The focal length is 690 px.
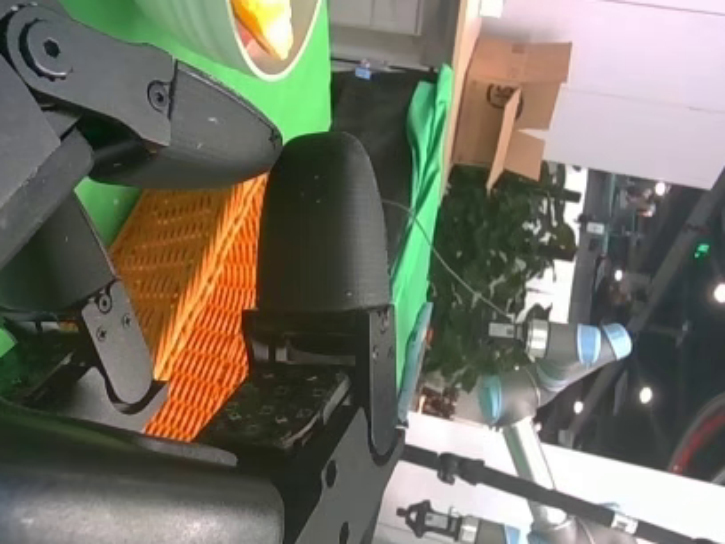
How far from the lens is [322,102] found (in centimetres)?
84.2

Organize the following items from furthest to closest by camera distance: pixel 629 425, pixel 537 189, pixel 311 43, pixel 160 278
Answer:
pixel 629 425 > pixel 537 189 > pixel 311 43 > pixel 160 278

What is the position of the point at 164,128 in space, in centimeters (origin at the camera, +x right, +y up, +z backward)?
(-3.6, 2.6, -12.5)

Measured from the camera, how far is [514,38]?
98.15 inches

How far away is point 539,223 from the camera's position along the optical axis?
4.462m

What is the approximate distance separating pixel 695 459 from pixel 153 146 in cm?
572.9

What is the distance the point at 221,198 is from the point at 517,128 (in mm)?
2276

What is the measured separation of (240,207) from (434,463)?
0.664 meters

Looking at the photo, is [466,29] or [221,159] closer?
[221,159]

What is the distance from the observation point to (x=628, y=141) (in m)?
2.720

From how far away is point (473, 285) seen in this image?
169.02 inches

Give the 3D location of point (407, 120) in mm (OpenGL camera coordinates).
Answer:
(79, 274, -1296)

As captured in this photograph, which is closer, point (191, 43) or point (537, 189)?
point (191, 43)

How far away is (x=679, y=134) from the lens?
265.8cm

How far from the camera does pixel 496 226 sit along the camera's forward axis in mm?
4284

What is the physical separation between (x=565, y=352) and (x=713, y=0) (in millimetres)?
1552

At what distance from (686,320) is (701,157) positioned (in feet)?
9.772

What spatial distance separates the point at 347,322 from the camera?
0.163m

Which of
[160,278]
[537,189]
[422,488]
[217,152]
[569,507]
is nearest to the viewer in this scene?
[217,152]

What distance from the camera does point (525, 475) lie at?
1.626 metres

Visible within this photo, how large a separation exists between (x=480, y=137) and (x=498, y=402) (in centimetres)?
109.1

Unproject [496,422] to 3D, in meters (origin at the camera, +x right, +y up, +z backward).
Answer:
(0.315, -0.358, -1.652)

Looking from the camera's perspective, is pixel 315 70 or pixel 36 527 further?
pixel 315 70
